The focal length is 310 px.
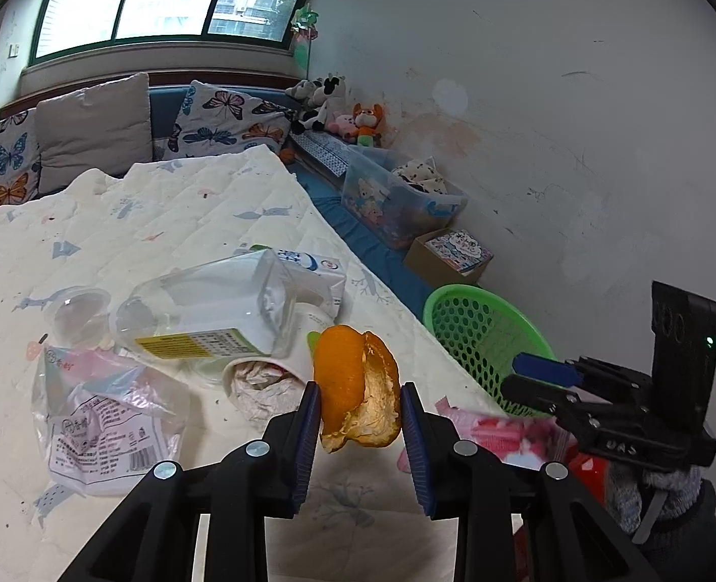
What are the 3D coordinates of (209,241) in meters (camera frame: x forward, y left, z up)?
(0.351, 0.182, 0.063)

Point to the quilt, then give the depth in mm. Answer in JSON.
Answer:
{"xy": [106, 232], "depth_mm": 301}

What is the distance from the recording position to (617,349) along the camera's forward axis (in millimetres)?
744

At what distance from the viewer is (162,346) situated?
175 millimetres

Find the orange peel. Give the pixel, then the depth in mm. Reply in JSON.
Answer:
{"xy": [359, 389], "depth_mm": 112}

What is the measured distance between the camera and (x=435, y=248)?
3.495 ft

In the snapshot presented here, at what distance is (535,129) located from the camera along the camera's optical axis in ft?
2.738

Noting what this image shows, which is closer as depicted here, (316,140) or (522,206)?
(522,206)

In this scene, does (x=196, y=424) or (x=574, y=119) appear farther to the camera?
(x=574, y=119)

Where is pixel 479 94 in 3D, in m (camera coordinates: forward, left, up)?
(0.958, -0.463, 0.767)

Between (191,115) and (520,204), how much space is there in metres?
1.466

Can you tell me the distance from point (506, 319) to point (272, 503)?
1.845ft

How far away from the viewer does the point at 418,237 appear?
1.083 meters

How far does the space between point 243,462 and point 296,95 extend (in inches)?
73.00

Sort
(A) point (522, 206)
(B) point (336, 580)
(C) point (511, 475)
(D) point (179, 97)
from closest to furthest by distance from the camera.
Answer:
(C) point (511, 475), (B) point (336, 580), (A) point (522, 206), (D) point (179, 97)

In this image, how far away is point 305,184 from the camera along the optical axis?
133.4cm

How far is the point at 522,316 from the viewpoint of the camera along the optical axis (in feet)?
1.700

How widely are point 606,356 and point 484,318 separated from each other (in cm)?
65.0

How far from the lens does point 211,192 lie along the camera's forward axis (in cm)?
43.7
